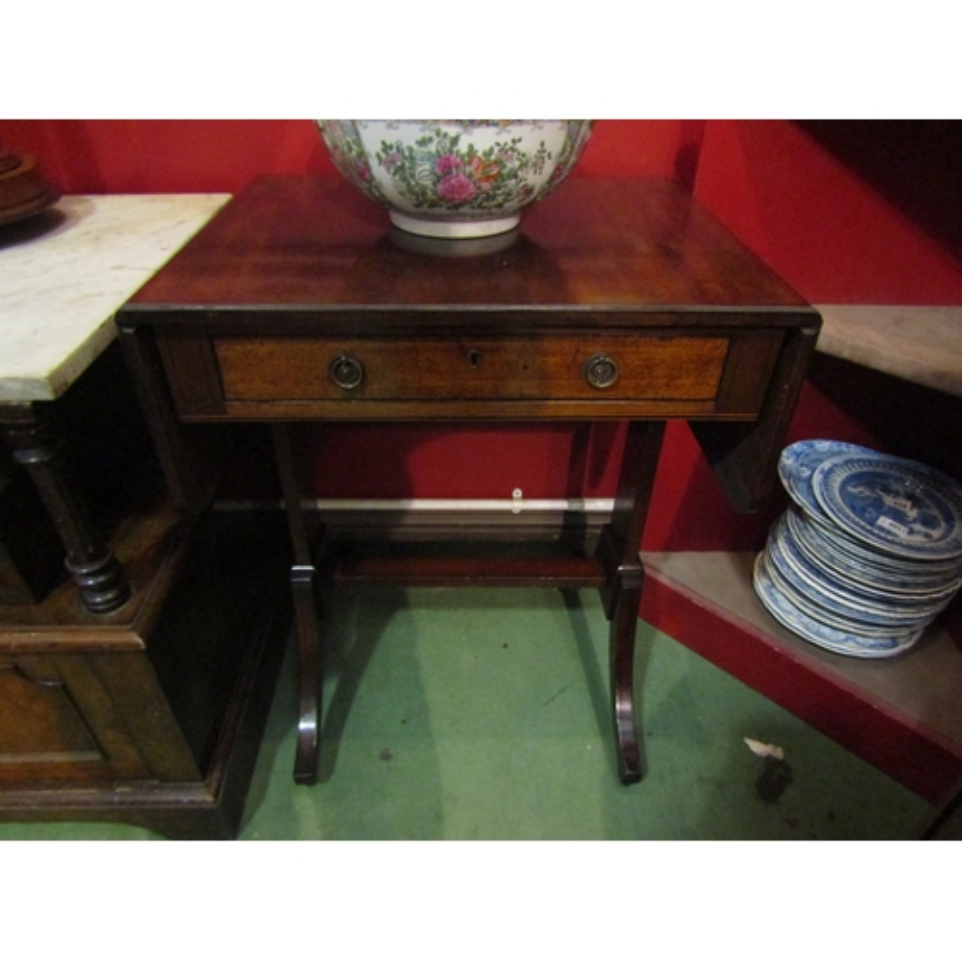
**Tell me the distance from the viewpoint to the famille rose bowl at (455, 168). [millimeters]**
Roughly 797 mm.

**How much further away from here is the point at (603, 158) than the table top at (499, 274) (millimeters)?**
Roughly 326 mm farther from the camera.

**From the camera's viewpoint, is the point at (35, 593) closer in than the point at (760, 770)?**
Yep.

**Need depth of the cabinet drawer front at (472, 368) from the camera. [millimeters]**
That's 819 mm.

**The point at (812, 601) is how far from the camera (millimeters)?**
I'd say 1243 mm.

